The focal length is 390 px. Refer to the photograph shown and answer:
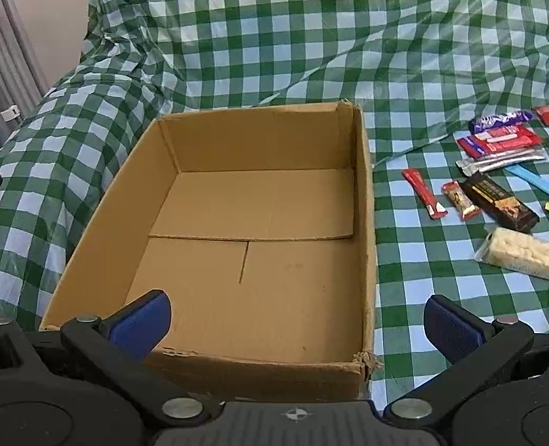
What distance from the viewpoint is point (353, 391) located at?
259 millimetres

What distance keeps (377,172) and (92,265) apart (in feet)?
1.32

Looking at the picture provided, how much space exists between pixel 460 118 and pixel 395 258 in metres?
0.30

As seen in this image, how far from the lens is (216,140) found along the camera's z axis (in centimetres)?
53.1

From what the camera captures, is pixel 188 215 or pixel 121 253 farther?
pixel 188 215

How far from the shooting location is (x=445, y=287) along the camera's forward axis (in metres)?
0.40

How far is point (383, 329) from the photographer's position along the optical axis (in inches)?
14.96

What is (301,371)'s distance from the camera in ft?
0.80

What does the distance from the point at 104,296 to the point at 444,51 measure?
0.65 m

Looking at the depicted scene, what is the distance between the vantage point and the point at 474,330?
0.09m

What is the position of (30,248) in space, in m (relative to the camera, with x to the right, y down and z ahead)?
(-0.283, 0.032, 0.388)

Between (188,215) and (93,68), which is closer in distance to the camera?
(188,215)

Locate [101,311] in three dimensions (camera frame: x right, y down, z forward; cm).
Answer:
(-18.3, 9.5, 37.6)

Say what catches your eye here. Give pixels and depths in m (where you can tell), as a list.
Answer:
- black bar [499, 201]: 0.448 m
- clear-wrapped pale bar [531, 254]
- empty cardboard box [367, 188]: 0.348 m

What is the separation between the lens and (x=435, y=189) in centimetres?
50.7

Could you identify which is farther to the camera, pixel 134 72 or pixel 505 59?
pixel 134 72

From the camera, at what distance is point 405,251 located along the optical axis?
445 millimetres

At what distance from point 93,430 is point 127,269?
414 mm
